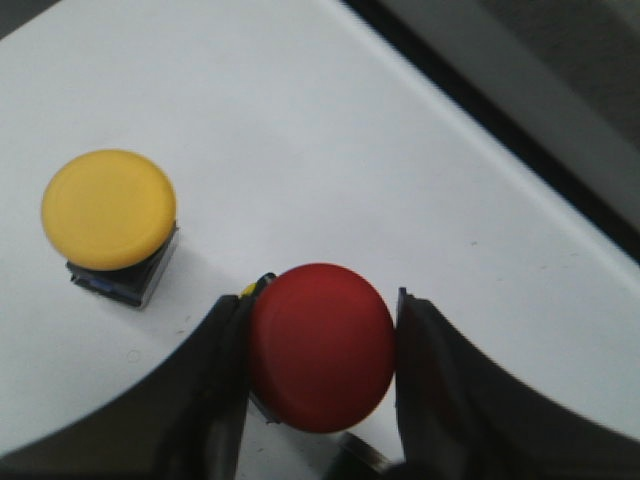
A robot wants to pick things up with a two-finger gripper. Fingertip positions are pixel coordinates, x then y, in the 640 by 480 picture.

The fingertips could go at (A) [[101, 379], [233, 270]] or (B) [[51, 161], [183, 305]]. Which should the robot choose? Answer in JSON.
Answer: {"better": "B", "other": "misses"}

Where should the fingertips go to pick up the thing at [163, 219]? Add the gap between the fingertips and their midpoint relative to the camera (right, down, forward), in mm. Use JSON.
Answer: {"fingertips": [[27, 265], [202, 201]], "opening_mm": 62, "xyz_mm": [-73, 5, 179]}

